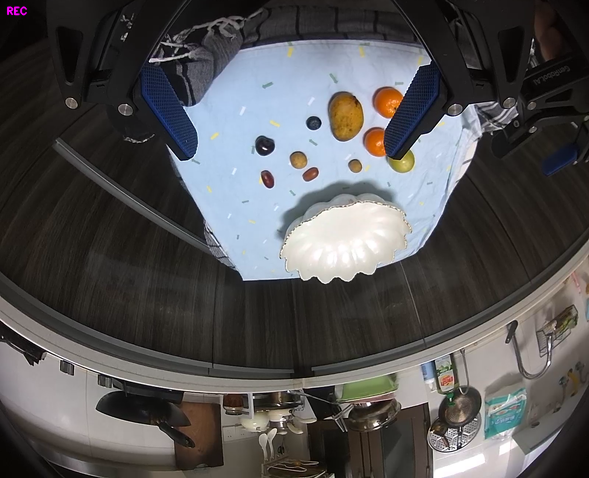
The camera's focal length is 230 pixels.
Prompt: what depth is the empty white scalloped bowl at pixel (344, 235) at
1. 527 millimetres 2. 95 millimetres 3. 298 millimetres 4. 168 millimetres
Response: 1.

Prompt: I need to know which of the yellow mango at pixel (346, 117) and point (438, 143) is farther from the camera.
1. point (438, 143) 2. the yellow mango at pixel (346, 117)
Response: 1.

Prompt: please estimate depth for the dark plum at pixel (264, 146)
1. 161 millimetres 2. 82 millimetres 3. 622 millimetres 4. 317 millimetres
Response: 4.

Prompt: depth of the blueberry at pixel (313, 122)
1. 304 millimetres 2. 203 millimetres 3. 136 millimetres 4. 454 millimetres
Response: 1.

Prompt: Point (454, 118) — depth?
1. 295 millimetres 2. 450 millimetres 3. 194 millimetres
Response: 1.

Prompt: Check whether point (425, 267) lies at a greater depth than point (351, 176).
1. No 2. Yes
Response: 2.

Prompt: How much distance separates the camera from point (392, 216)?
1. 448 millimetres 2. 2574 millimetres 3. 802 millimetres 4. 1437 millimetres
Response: 1.

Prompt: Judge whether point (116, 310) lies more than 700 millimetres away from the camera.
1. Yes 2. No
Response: 2.

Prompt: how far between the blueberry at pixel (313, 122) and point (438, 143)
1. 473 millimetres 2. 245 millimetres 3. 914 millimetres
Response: 2.

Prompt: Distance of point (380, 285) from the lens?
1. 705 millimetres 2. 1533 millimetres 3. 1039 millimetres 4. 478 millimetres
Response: 1.

